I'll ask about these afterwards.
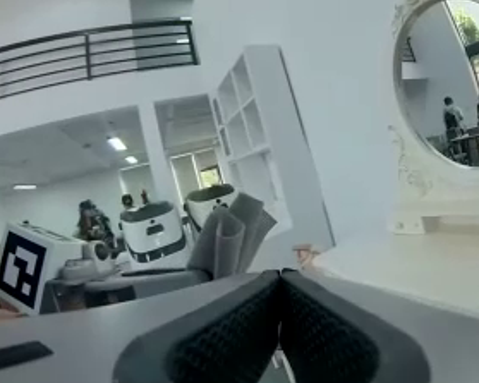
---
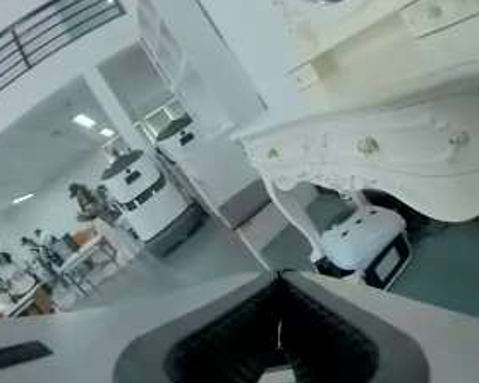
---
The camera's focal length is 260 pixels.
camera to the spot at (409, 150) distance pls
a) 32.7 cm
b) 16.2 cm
a) 32.7 cm
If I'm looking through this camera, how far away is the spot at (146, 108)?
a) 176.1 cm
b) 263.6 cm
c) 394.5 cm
c) 394.5 cm
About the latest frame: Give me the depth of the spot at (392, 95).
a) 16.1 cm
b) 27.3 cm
b) 27.3 cm
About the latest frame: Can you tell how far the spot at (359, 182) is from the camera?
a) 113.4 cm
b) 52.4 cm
b) 52.4 cm
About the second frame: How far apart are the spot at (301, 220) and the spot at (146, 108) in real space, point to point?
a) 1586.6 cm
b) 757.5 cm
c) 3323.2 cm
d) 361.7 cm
d) 361.7 cm
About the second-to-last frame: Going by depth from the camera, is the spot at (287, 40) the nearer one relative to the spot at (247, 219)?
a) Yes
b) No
b) No
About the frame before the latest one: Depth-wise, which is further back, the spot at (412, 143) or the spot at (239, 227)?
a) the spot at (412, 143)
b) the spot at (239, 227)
a) the spot at (412, 143)
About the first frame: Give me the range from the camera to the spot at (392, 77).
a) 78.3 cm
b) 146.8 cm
a) 78.3 cm
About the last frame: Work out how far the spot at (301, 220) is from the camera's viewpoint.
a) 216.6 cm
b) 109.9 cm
b) 109.9 cm
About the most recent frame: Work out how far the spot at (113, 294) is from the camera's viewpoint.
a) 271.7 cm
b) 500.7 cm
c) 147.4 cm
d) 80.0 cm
a) 271.7 cm
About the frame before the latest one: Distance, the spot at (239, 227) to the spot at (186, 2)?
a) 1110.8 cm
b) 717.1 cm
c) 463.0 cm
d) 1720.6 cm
c) 463.0 cm
